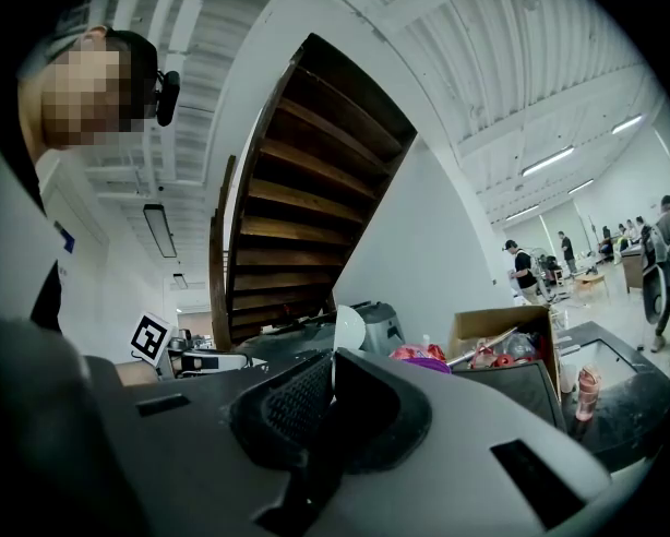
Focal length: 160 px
- From this vantage point, how far off is pixel x=402, y=195 in feet? Just the number.
= 4.8
- Looking at this photo, is pixel x=354, y=246 or pixel x=337, y=203 farther from where the picture was taken?
= pixel x=354, y=246
- Which one is deeper in the image, pixel x=235, y=317 or pixel x=420, y=346?
= pixel x=235, y=317
- Depth estimate for pixel x=435, y=152, please. Report lengths in feet. Just the number.
= 4.1
- Estimate the distance between the camera and pixel x=284, y=198. Report lengths in feet. Just the number.
= 3.6
